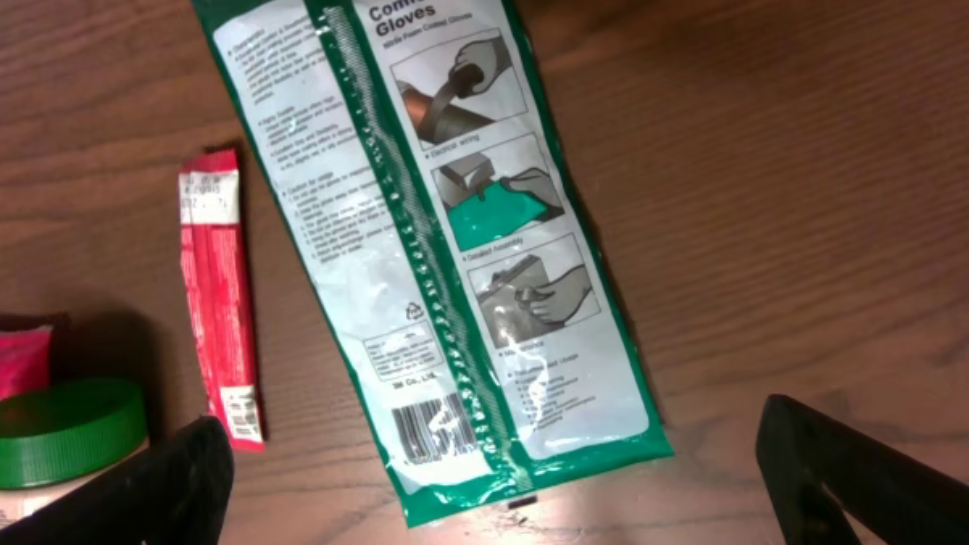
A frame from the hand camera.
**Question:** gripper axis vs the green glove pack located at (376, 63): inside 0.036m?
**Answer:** Nope

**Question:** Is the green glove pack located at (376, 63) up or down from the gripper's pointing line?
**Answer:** Up

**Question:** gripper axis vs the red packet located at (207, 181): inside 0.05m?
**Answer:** Nope

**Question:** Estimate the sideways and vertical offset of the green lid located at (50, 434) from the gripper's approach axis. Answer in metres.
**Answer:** Left by 0.185m, then down by 0.090m

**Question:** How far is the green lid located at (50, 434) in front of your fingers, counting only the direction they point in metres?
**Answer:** About 0.098m

